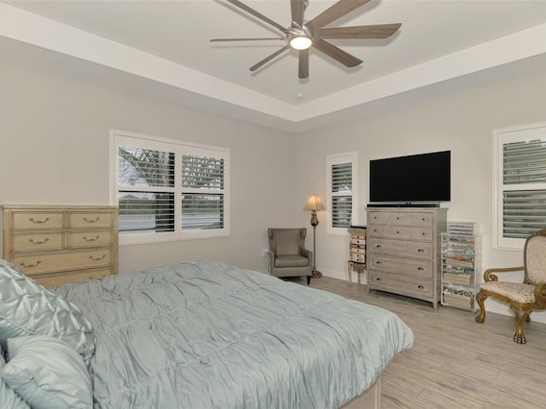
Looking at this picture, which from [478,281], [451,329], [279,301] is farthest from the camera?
[478,281]

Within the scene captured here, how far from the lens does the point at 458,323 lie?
3.23 m

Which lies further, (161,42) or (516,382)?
(161,42)

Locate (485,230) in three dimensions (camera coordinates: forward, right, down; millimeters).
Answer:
(3630, 2688, 334)

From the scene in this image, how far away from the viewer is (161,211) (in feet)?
13.8

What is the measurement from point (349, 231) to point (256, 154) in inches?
83.7

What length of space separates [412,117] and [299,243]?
2.71 metres

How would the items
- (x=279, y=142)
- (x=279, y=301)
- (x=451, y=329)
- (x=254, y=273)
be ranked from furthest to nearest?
1. (x=279, y=142)
2. (x=451, y=329)
3. (x=254, y=273)
4. (x=279, y=301)

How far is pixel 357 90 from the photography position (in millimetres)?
4191

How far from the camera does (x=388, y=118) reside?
4.56 m

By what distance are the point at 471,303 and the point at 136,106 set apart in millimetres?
4925

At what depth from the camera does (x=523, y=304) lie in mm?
2750

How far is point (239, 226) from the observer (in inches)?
198

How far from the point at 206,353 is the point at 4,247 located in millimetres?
2596

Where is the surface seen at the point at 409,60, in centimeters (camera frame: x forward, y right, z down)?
(350, 165, -174)

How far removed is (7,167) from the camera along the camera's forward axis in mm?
3098

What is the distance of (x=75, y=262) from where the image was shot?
3.12 meters

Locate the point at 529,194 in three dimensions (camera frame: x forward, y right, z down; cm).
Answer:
(332, 296, -12)

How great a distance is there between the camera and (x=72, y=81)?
346cm

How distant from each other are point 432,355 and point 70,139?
438 centimetres

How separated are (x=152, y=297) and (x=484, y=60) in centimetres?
396

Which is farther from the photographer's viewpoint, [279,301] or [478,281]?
[478,281]

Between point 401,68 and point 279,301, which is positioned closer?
point 279,301
